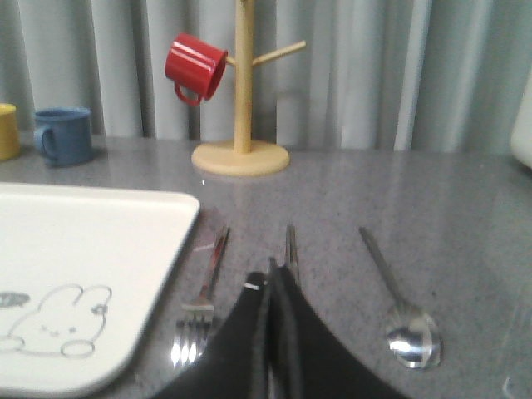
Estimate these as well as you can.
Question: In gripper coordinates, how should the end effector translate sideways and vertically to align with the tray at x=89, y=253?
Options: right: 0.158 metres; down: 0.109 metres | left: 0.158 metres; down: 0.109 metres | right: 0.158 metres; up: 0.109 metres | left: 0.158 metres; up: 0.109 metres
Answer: left: 0.158 metres; down: 0.109 metres

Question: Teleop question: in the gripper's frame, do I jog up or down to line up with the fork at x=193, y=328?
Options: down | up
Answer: down

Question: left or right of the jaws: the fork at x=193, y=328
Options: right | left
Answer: left

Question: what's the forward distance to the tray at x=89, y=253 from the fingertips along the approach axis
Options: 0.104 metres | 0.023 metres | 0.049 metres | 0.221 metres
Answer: 0.221 metres

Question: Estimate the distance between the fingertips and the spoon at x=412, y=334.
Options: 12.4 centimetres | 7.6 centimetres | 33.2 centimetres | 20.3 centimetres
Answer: 20.3 centimetres

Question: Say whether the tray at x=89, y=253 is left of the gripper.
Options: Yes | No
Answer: Yes

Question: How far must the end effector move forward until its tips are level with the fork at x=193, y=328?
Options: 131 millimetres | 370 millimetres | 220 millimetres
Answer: 131 millimetres

